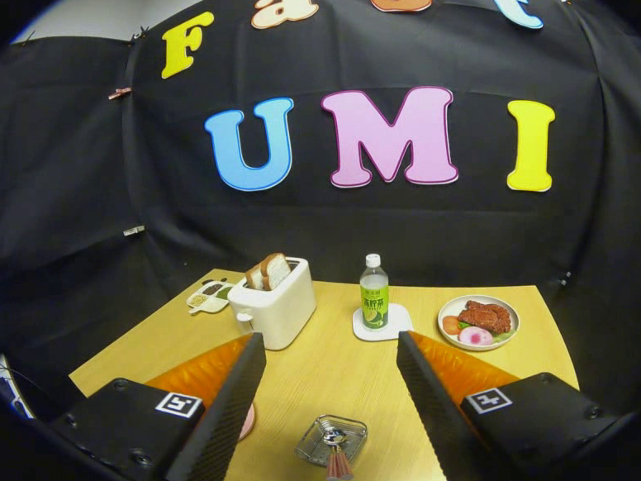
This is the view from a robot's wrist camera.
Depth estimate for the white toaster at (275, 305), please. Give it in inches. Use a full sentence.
Looking through the camera, the white toaster at (275, 305) is about 21 in away.
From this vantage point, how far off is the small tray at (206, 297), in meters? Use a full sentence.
The small tray at (206, 297) appears at a camera distance of 0.80 m.
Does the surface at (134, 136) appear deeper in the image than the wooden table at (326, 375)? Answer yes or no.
yes
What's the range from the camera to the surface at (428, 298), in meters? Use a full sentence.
Seen from the camera, the surface at (428, 298) lies at a depth of 0.67 m.
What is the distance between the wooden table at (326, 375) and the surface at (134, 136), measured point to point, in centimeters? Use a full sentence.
The 3D distance between the wooden table at (326, 375) and the surface at (134, 136) comes to 123 cm.
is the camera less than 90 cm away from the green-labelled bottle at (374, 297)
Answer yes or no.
yes
